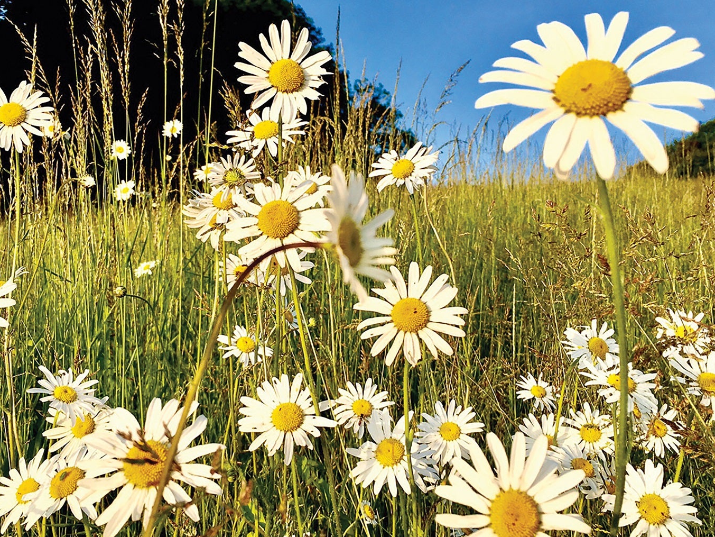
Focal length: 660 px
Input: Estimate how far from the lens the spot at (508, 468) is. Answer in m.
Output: 0.15 meters.
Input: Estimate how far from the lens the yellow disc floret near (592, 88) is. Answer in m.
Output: 0.15 meters.
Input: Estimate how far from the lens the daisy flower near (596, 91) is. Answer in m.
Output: 0.15 meters.
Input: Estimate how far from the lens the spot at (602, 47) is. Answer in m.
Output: 0.16 meters.
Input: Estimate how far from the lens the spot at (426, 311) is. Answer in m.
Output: 0.22 meters.
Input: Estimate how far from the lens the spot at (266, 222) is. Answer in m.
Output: 0.22 meters.
